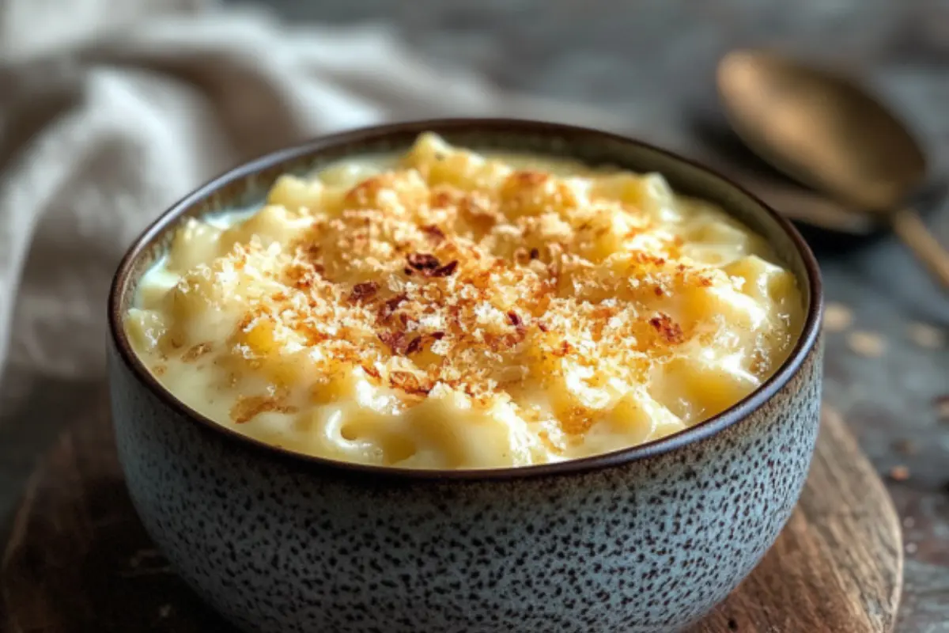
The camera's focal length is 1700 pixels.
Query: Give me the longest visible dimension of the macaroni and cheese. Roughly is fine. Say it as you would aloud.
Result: thirteen centimetres
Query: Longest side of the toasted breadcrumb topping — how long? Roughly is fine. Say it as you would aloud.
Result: ten centimetres
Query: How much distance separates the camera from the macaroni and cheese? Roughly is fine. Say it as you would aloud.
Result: thirty-four centimetres
